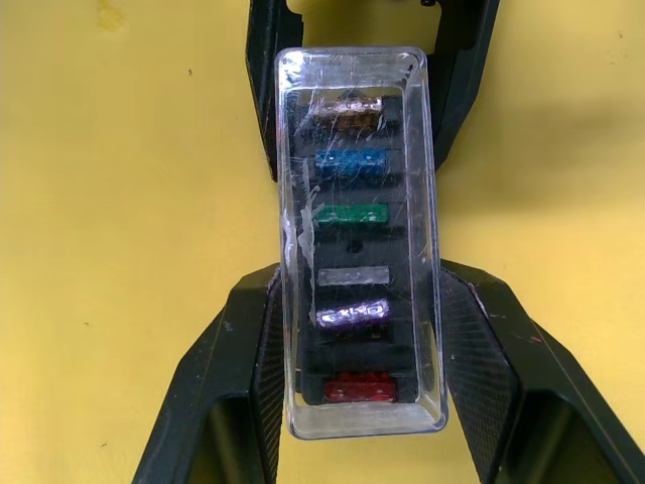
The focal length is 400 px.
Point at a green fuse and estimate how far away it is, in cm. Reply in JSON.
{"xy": [333, 214], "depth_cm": 9.5}
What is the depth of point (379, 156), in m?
0.10
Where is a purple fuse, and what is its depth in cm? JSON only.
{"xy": [368, 312], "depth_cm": 9.3}
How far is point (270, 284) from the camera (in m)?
0.08
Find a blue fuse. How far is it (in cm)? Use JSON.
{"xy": [348, 163], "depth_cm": 9.6}
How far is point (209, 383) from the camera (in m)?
0.06
